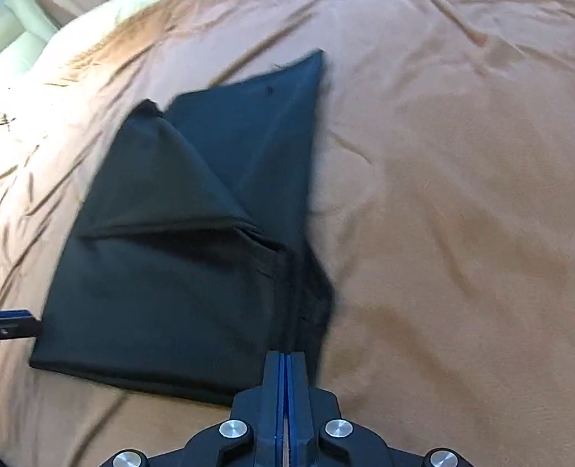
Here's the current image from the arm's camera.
Please determine whether the spot at pixel (36, 456) is closer to the camera than the spot at pixel (471, 229).
Answer: No
In this image, which is closer: the garment seen at (177, 278) or the spot at pixel (235, 428)?
Answer: The spot at pixel (235, 428) is the nearer one.
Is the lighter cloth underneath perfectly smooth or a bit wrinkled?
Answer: A bit wrinkled
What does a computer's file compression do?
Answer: It makes files take up less storage space by encoding their data more efficiently.
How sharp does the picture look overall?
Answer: Somewhat soft and blurry
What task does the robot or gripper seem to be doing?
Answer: Folding dark fabric
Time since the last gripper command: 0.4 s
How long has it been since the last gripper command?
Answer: It has been 0.4 seconds since the last gripper command.
